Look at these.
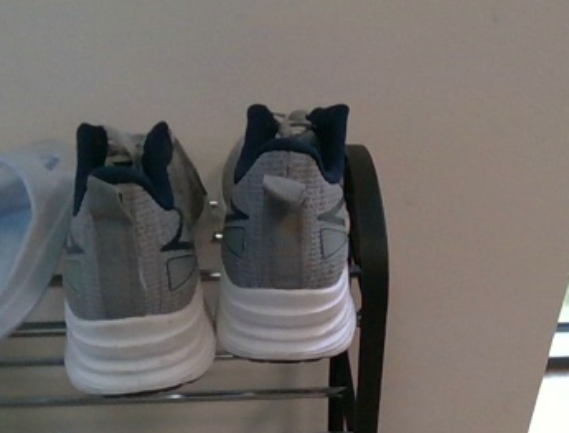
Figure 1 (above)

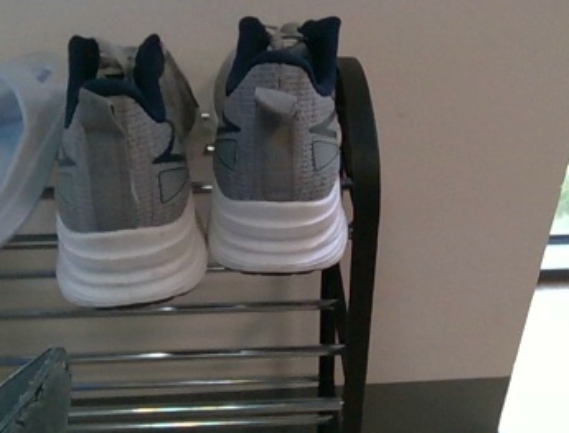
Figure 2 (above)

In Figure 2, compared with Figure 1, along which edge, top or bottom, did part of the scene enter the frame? Bottom.
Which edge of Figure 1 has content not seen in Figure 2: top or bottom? Top.
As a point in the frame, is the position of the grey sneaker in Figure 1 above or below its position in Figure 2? Below.
